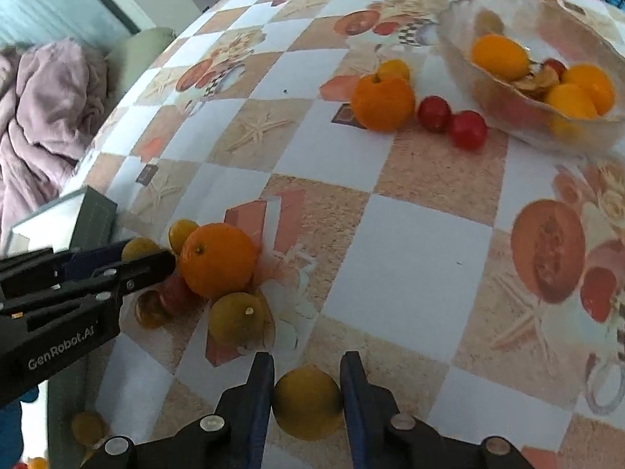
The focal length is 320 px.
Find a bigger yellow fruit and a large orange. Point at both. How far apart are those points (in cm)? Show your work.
Bigger yellow fruit: pixel (306, 395), depth ≈ 10.4 cm
Large orange: pixel (219, 254), depth ≈ 14.4 cm
Gap across the image ≈ 6.5 cm
Depth gap = 14.4 - 10.4 = 4.0 cm
Straight-line distance = √(gap across the image² + depth gap²) = √(6.5² + 4.0²) = 7.6 cm
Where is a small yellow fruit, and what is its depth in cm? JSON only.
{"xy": [181, 229], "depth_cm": 17.1}
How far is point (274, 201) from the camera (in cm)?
17.6
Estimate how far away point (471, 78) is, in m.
0.11
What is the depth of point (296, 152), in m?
0.18
